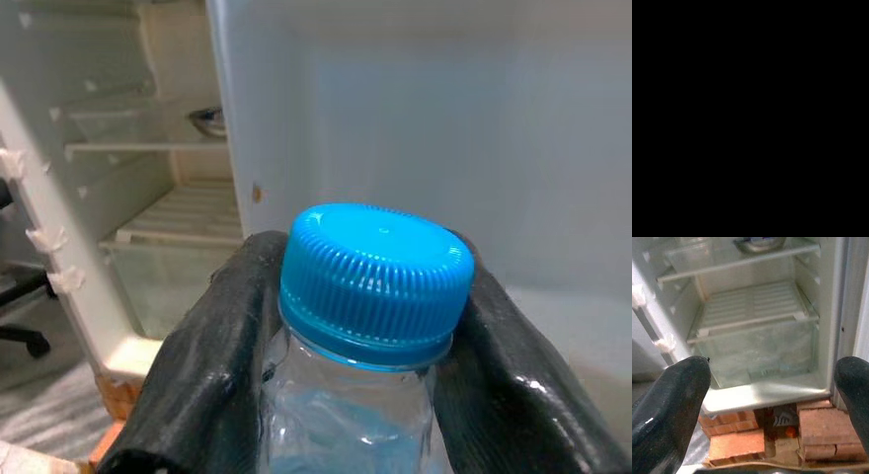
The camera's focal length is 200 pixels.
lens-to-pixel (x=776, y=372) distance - 27.1 inches
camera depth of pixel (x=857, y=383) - 3.1 inches
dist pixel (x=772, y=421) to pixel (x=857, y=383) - 32.1 inches
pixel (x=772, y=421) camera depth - 33.3 inches
